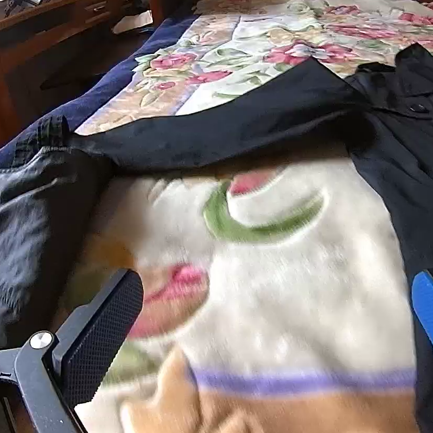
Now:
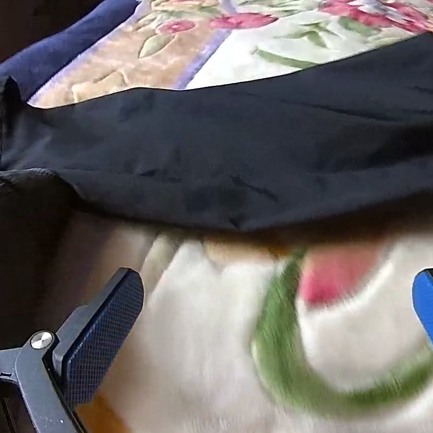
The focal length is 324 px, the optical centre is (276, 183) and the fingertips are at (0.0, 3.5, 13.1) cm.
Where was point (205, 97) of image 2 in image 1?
[181, 117]
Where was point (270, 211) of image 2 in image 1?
[214, 158]
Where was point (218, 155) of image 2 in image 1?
[189, 140]
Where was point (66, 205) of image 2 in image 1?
[108, 172]
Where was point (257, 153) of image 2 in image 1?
[208, 136]
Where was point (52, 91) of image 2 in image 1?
[86, 128]
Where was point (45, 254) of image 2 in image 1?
[96, 199]
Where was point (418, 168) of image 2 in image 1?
[294, 129]
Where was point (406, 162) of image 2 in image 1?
[292, 128]
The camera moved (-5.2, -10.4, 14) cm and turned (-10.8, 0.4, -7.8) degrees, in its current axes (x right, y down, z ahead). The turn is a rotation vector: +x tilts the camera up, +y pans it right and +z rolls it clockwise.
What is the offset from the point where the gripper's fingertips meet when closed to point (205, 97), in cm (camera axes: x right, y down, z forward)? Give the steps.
Match in image 1: (181, 117)
Lens distortion: small
Without the rotation = (181, 117) rotated by (10.8, -0.4, 7.8) degrees = (187, 36)
Shift in y = 36 - 97 = -61 px
Pixels from centre = 36 - 183 = -147 px
Depth = (focal length * move down - pixels from centre * move ahead) / shift = (324 * (-10.4) - (-147) * 14) / (-61) = (-3369.6 - (-2058)) / (-61) = -1311.6 / (-61) = 21.5 cm
Right of the camera ≈ -4.9 cm
Down from the camera ≈ -6.0 cm
Offset = (right, down, depth) - fingertips = (-4.9, -6.0, 21.5) - (0.0, 3.5, 13.1) = (-4.9, -9.5, 8.4) cm
Between the fingers? no
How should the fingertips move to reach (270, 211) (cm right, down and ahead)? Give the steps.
Match in image 1: (214, 158)
Lens distortion: small
Without the rotation = (214, 158) rotated by (10.8, -0.4, 7.8) degrees = (218, 86)
Shift in y = 86 - 211 = -125 px
Pixels from centre = 86 - 183 = -97 px
Depth = (focal length * move down - pixels from centre * move ahead) / shift = (324 * (-10.4) - (-97) * 14) / (-125) = (-3369.6 - (-1358)) / (-125) = -2011.6 / (-125) = 16.1 cm
Right of the camera = (x - centre x) * depth / focal length = (270 - 276) * 16.1 / 324 = -0.3 cm
Down from the camera = (y - centre y) * depth / focal length = (211 - 183) * 16.1 / 324 = 1.4 cm
Offset = (right, down, depth) - fingertips = (-0.3, 1.4, 16.1) - (0.0, 3.5, 13.1) = (-0.3, -2.1, 3.0) cm
Between the fingers? no
